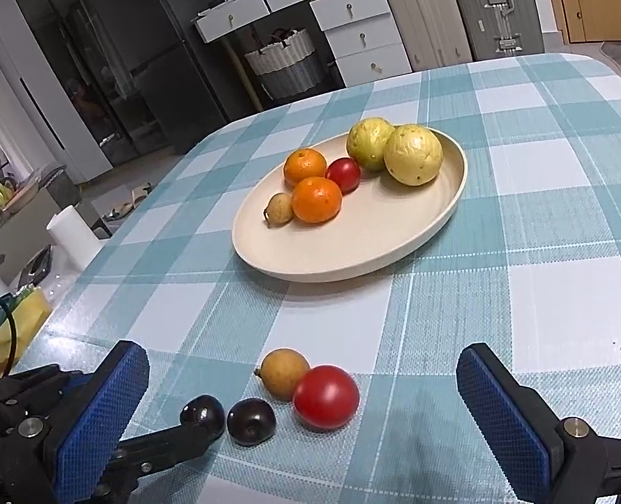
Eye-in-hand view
Q1. What's the camera depth reading for the paper roll located at column 74, row 233? I need it in inches.
A1. 25.0 inches

Q2. Is the brown fruit located at column 284, row 373 more remote from the camera than the surface at column 156, row 110? Answer yes or no.
A2. no

Q3. Estimate how far from the lens the cream plate located at column 384, row 236 is. I need it in inches.
A3. 10.1 inches

Q4. How far apart, point to point, are the brown fruit located at column 284, row 373 and the cream plate located at column 384, row 236? I need it in inches.
A4. 4.8 inches

Q5. Let me check the distance from the red tomato located at column 326, row 397 to the surface at column 394, row 379. I need it in inches.
A5. 1.6 inches

Q6. Give me the direct distance from the surface at column 437, row 42 to the paper roll located at column 74, row 233. I need it in inches.
A6. 65.2 inches

